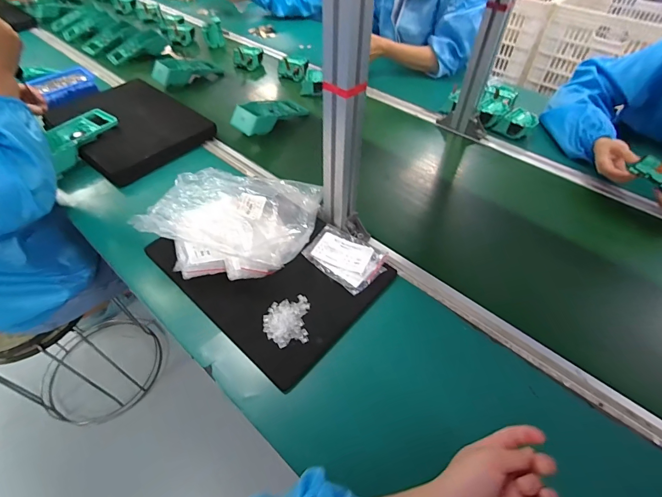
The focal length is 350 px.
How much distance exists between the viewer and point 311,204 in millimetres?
662

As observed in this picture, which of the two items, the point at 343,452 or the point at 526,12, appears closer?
the point at 343,452

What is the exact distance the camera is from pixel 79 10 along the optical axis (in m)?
1.279

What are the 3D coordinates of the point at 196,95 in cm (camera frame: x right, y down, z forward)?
(-38.5, -43.6, 99.7)

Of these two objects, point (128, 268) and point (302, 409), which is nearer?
point (302, 409)

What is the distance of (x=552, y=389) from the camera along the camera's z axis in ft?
1.455

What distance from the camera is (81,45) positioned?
1.160 metres

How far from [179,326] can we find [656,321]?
0.751 meters

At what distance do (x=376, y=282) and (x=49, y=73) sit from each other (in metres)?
1.112

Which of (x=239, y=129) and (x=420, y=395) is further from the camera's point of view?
(x=239, y=129)

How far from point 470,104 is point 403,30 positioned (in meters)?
0.394

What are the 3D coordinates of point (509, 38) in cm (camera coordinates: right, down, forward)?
(72.3, -85.2, 141.6)

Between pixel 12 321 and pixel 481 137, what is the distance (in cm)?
111.6

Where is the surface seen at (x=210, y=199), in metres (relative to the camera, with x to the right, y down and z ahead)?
(-0.201, -0.082, 0.581)

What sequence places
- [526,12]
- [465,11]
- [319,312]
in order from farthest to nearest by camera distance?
[526,12]
[465,11]
[319,312]

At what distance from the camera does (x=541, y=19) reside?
1.320 metres

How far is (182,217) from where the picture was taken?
21.50 inches

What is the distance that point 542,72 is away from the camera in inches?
55.38

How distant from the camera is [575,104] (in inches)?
30.81

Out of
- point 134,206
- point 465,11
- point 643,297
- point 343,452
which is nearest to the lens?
point 343,452

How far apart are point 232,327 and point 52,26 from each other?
1.487 metres

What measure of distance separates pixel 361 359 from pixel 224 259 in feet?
0.821

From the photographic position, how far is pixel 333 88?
436mm
